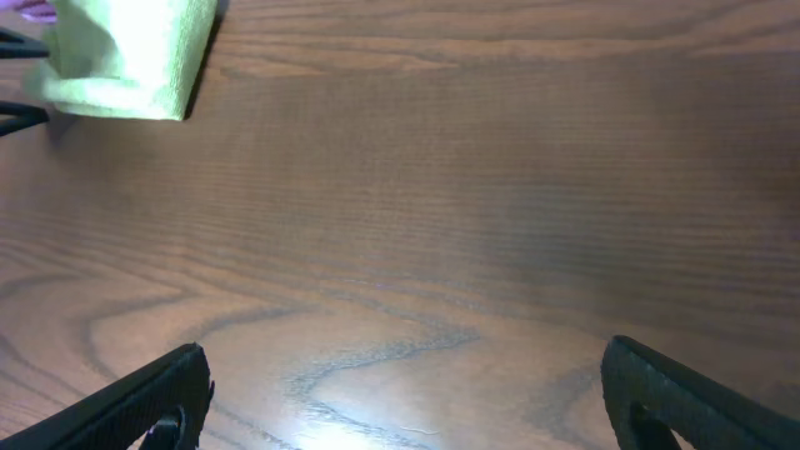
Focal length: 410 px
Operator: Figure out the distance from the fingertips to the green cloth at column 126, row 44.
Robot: 0.389 m.
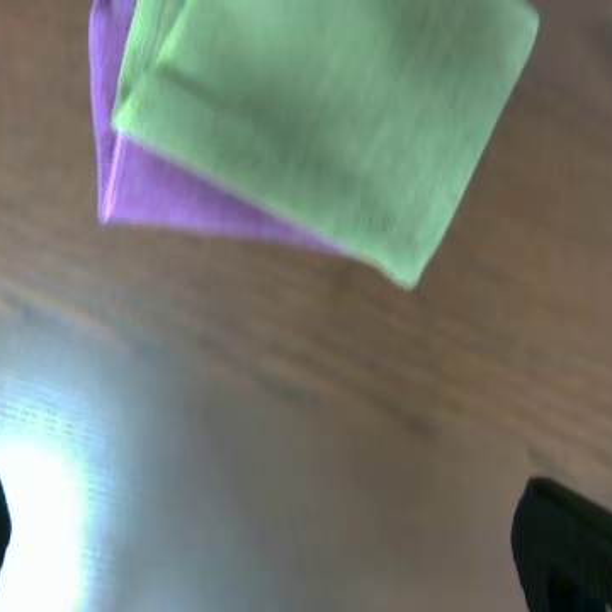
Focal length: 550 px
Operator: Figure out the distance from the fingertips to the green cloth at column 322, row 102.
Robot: 0.174 m.
